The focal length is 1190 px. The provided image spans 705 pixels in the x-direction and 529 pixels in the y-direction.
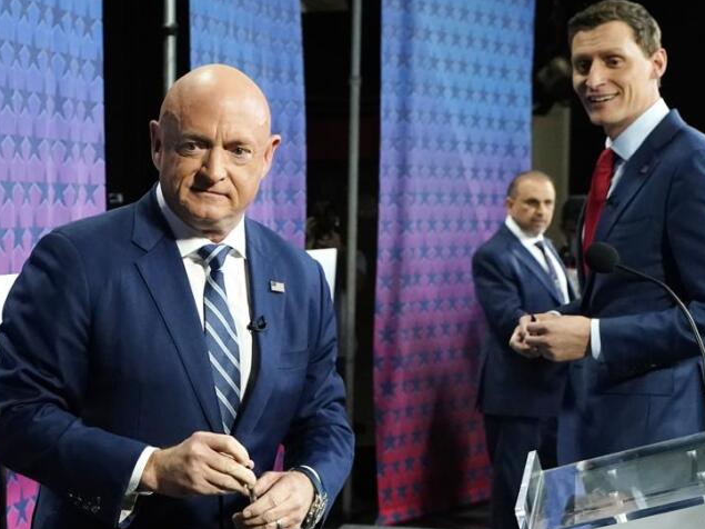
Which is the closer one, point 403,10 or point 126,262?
point 126,262

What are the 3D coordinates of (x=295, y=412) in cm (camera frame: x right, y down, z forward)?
(-10, 25, 203)

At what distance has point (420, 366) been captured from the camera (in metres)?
5.75

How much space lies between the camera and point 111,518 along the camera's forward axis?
5.68 ft

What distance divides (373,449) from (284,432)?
15.8ft

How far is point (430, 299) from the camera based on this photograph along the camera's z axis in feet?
19.0

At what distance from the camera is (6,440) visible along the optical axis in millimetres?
1781

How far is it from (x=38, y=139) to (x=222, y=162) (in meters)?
1.17

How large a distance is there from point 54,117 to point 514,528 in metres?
2.46

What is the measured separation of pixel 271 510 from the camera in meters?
1.74

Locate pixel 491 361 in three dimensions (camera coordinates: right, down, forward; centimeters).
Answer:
(56, 39, 476)

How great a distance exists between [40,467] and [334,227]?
4451 mm

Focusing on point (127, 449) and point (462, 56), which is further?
point (462, 56)

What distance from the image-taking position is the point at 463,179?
19.4ft

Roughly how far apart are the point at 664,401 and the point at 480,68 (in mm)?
3789

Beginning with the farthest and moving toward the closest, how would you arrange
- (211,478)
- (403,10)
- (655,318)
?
(403,10) → (655,318) → (211,478)

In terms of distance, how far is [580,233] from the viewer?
2622mm

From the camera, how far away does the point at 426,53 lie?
561cm

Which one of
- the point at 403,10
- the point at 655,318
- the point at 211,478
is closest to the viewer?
the point at 211,478

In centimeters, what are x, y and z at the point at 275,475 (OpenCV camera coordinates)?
(-12, 32, 180)

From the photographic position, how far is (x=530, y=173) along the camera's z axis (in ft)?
16.3

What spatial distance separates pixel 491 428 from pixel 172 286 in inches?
122

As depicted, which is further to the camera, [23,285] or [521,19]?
[521,19]
